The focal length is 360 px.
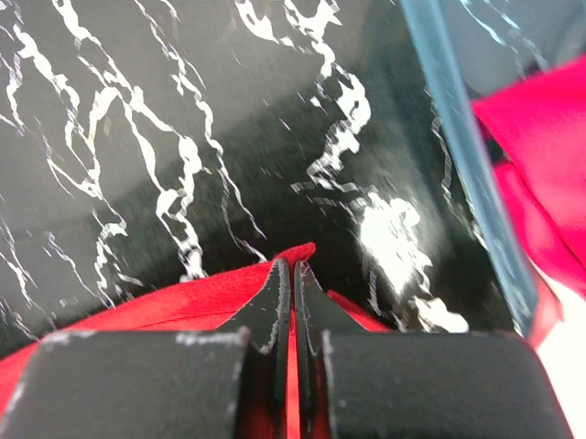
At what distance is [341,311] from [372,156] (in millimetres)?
142

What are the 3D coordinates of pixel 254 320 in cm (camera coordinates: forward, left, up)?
(8.6, 1.0, -2.3)

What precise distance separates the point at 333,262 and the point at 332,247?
0.033 feet

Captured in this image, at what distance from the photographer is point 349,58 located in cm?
20.7

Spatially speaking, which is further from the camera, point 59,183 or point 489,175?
point 59,183

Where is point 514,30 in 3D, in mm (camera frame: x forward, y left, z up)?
(194, -119, 106)

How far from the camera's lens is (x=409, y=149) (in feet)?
0.695

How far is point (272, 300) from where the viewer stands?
0.100 m

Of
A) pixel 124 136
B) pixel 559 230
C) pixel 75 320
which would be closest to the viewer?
pixel 559 230

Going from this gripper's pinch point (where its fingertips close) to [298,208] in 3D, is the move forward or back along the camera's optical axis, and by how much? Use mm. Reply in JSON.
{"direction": "forward", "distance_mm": 76}

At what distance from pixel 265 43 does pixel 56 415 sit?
8.58 inches

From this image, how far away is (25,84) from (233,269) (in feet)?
0.591

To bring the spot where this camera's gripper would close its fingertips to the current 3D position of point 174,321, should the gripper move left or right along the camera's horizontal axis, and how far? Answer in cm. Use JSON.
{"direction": "left", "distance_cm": 7.3}

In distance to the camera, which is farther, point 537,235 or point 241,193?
point 241,193

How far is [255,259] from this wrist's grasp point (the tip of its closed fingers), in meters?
0.088

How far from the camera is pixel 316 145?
21.7 cm

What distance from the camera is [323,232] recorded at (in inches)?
8.89

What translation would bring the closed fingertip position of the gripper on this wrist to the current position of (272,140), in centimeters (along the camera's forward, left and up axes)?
(7.0, 1.3, 7.0)

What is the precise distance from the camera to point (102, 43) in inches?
8.66

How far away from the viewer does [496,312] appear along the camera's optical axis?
223 millimetres

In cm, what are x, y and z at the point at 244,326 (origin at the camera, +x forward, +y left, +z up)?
(8.2, 1.2, -2.4)

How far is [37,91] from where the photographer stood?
23.0cm

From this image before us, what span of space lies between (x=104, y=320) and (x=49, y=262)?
58 millimetres

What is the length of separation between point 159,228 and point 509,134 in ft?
0.676

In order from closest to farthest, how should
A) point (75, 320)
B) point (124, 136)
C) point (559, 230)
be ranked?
point (559, 230)
point (124, 136)
point (75, 320)

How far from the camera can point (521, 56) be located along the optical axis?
196 millimetres

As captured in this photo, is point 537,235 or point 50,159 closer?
point 537,235
